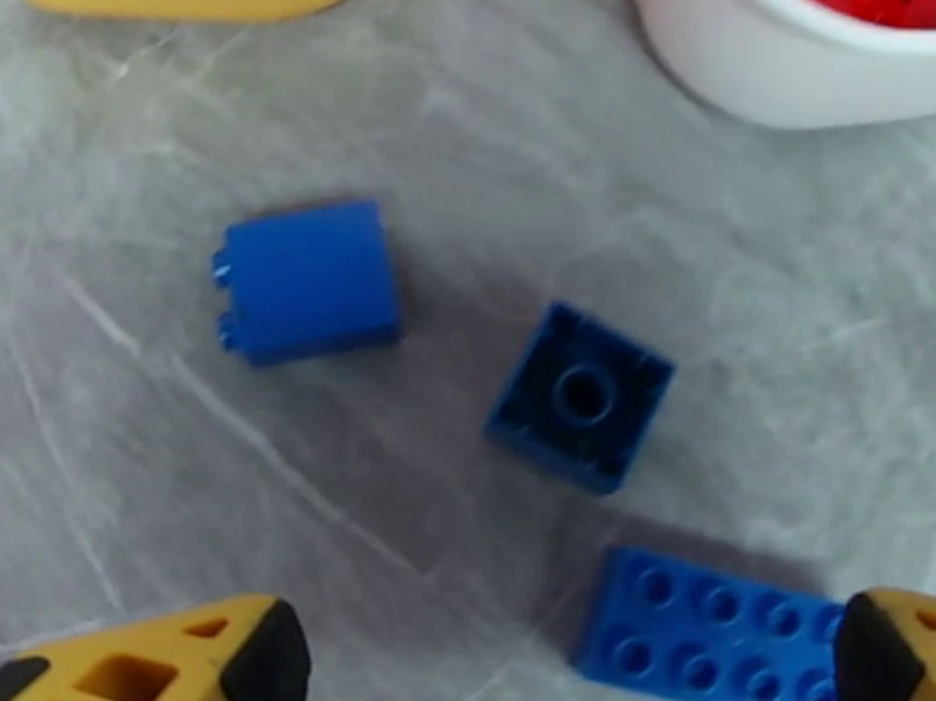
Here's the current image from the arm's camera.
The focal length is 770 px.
**Question:** To find the ribbed white tray at <816, 79> in a copy of this photo flipped top-to-bottom, should you look on the left or right? Return JSON.
**Answer:** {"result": "right"}

**Question:** Which way should the camera pan to bring the ribbed white tray at <816, 79> to the centre of the view, right or left? Return JSON.
**Answer:** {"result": "right"}

